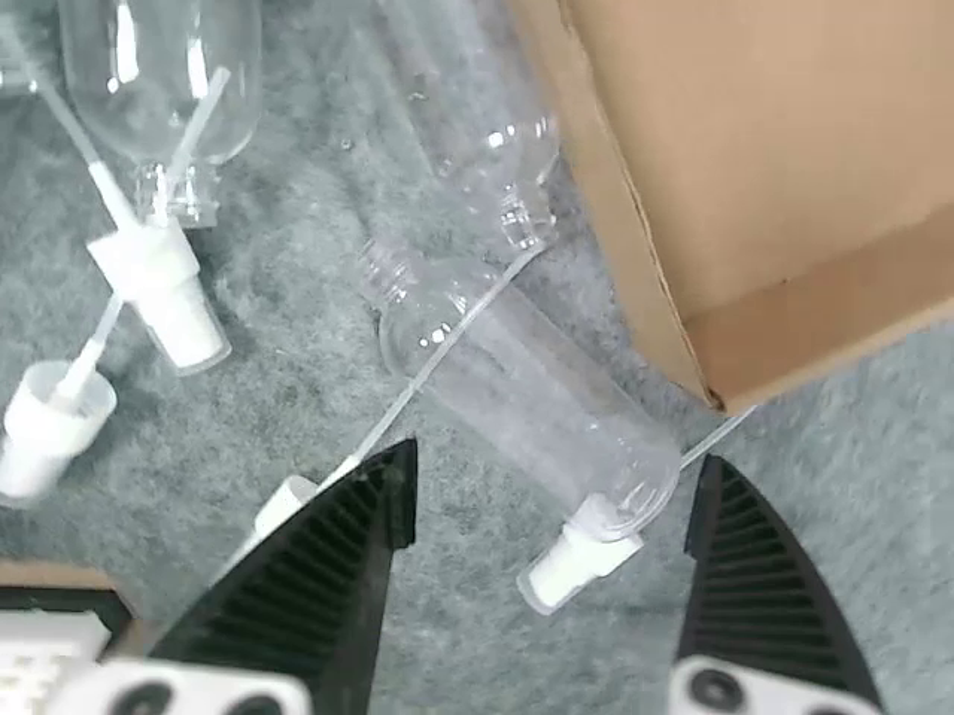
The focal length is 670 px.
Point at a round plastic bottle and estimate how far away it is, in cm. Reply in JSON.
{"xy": [482, 119], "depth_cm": 19.9}
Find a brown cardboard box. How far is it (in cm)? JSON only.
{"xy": [760, 148], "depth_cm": 21.3}
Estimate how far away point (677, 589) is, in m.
0.258
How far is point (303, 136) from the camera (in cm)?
19.4
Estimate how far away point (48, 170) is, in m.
0.186
